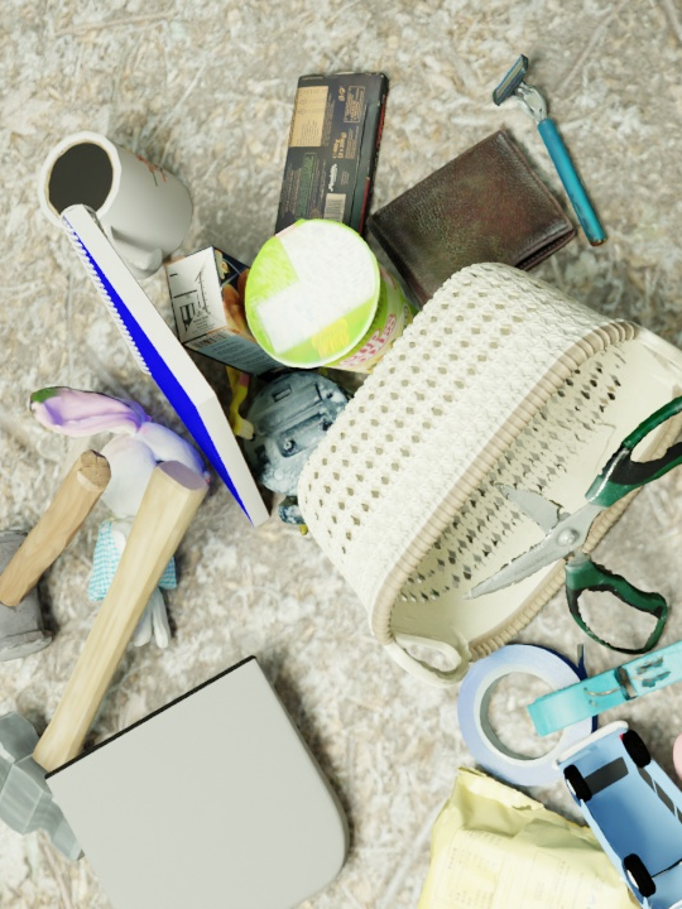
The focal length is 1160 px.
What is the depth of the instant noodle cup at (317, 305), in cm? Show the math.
Opposite edges: (244, 310), (412, 310)
Physical span ~ 11.6 cm
Apparent span = 412 - 244 = 168 px
Depth = focal length * physical span / apparent span = 1160 * 11.6 / 168 = 80.1 cm
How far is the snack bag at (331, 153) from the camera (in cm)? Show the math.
Opposite edges: (383, 74), (275, 230)
Physical span ~ 14.3 cm
Apparent span = sqrt((383 - 275)**2 + (230 - 74)**2) = 190 px
Depth = focal length * physical span / apparent span = 1160 * 14.3 / 190 = 87.3 cm
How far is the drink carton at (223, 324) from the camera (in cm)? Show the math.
Opposite edges: (204, 248), (255, 375)
Physical span ~ 9.6 cm
Apparent span = sqrt((255 - 204)**2 + (375 - 248)**2) = 137 px
Depth = focal length * physical span / apparent span = 1160 * 9.6 / 137 = 81.3 cm
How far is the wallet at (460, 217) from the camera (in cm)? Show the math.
Opposite edges: (403, 283), (547, 186)
Physical span ~ 12.3 cm
Apparent span = sqrt((547 - 403)**2 + (283 - 186)**2) = 174 px
Depth = focal length * physical span / apparent span = 1160 * 12.3 / 174 = 82.0 cm
